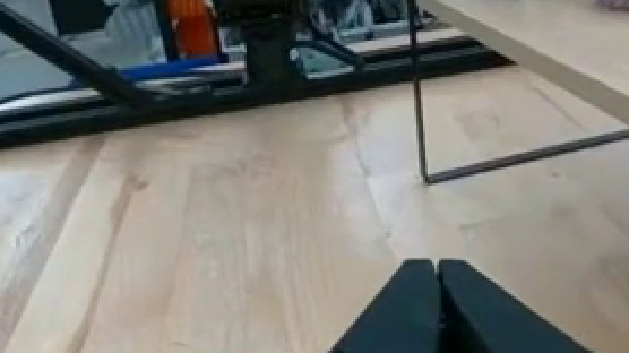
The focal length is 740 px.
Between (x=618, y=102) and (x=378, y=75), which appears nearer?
(x=618, y=102)

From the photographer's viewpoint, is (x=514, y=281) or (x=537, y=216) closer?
(x=514, y=281)

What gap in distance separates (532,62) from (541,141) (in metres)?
0.271

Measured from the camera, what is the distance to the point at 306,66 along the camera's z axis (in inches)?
31.14

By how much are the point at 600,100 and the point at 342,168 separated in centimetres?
33.7

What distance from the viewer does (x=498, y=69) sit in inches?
30.66

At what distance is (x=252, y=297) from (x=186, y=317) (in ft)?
0.132

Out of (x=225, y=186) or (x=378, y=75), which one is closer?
(x=225, y=186)

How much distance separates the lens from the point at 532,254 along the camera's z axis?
44.4 centimetres

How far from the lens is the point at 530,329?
0.079m

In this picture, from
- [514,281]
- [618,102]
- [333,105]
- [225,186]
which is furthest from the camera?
[333,105]

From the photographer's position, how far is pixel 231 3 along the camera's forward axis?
2.344 ft

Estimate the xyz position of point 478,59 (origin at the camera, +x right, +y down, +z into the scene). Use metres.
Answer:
(0.179, -0.126, 0.783)

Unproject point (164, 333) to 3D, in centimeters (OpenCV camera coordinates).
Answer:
(-8.6, 9.1, 43.1)

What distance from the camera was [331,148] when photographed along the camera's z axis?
65.2 centimetres

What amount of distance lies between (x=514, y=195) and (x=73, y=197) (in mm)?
369

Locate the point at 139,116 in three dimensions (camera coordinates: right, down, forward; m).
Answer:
(-0.181, -0.063, 0.776)

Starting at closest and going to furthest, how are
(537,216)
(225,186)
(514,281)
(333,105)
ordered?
1. (514,281)
2. (537,216)
3. (225,186)
4. (333,105)

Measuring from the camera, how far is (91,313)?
46.4cm

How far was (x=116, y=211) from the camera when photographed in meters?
0.596

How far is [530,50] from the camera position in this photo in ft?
1.098

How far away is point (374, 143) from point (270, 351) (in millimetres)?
281

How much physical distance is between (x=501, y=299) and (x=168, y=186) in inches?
21.96
